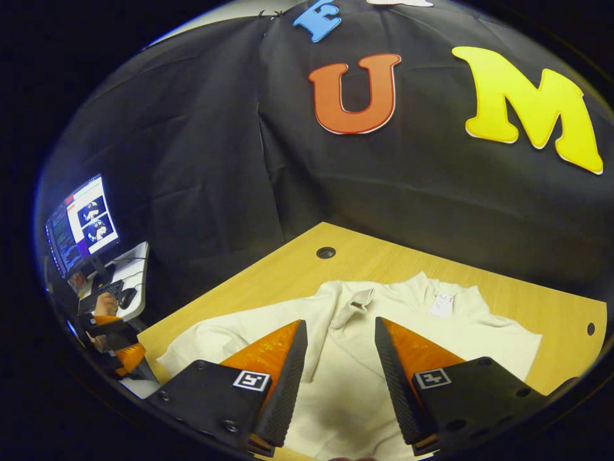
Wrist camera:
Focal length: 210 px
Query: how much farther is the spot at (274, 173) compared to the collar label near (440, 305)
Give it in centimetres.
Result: Something like 53.1 cm.
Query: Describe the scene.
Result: A cream-colored garment lies spread on a light wood-look table, with two black and orange gripper fingers reaching toward it. Behind the table hangs a black cloth with large colorful letters on it. On the left, a lit monitor stands on a white desk, with a person's hand near it.
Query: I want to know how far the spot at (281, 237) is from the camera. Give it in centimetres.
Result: The spot at (281, 237) sits about 98.3 cm away.
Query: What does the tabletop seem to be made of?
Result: Wood or wood laminate.
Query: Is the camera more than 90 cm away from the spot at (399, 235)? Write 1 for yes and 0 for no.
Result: 0
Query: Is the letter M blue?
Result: No, it's yellow.
